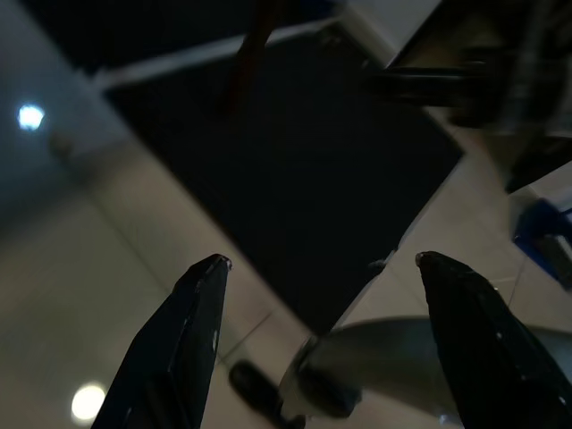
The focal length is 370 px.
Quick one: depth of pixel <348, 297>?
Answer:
It's 91.5 centimeters away.
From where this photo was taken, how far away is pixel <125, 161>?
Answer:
Somewhere near 83.4 centimeters.
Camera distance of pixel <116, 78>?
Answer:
90.0 centimeters or so.
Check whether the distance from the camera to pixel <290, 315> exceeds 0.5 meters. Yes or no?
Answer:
Yes
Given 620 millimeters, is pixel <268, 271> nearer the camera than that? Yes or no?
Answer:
No
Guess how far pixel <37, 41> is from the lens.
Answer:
About 86.3 centimeters.
